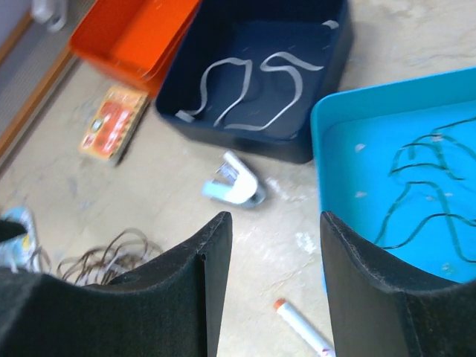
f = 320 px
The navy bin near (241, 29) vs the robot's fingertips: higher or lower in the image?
The navy bin near (241, 29) is higher in the image.

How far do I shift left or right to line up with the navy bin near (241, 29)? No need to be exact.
About 0.05m to the left, I think.

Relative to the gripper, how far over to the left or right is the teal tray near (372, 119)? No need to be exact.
0.10m to the right.

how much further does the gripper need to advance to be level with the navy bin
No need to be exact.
I'd say 0.35m.

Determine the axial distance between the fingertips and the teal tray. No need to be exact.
0.18m from the fingertips.

